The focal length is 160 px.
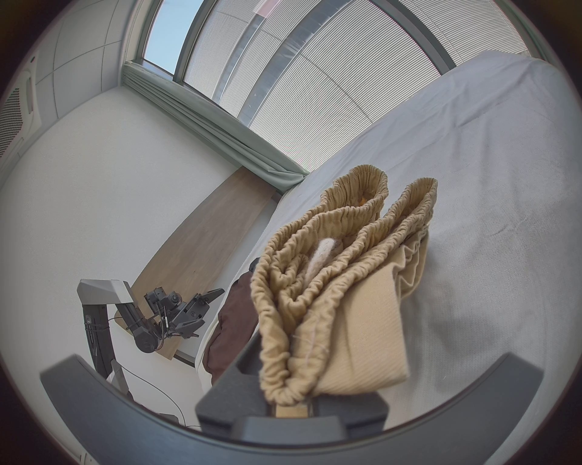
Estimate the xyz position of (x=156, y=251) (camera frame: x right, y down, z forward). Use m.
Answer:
(-0.797, 0.109, 0.763)

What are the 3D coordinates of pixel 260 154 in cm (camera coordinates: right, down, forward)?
(-24.0, -63.4, 118.0)

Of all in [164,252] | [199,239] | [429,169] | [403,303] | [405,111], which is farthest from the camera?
[199,239]

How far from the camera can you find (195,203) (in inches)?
39.88

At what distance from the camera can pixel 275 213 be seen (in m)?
1.183

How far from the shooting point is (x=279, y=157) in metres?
1.185

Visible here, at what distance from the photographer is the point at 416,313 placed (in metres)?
0.146

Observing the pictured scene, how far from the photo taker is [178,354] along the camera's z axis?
0.610 metres

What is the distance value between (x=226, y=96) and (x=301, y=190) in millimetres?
1068

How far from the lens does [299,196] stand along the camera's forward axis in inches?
37.87

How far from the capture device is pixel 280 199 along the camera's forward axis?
4.499 feet

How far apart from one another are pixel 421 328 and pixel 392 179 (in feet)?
1.096

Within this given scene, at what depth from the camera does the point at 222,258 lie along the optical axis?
95.8 cm

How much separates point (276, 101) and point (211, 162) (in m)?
0.728

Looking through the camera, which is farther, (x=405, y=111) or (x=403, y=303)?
(x=405, y=111)

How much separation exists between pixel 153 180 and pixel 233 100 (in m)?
0.904

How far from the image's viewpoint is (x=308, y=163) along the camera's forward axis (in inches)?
48.09

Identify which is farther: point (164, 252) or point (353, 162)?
point (164, 252)

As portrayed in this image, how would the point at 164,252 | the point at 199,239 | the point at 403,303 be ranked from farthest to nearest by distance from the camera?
the point at 199,239
the point at 164,252
the point at 403,303

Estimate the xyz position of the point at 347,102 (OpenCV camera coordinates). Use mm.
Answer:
(385, -877, 827)

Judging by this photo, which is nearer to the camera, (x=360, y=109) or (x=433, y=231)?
(x=433, y=231)

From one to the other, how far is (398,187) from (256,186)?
1204 millimetres

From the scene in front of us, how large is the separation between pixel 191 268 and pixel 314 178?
0.936 meters
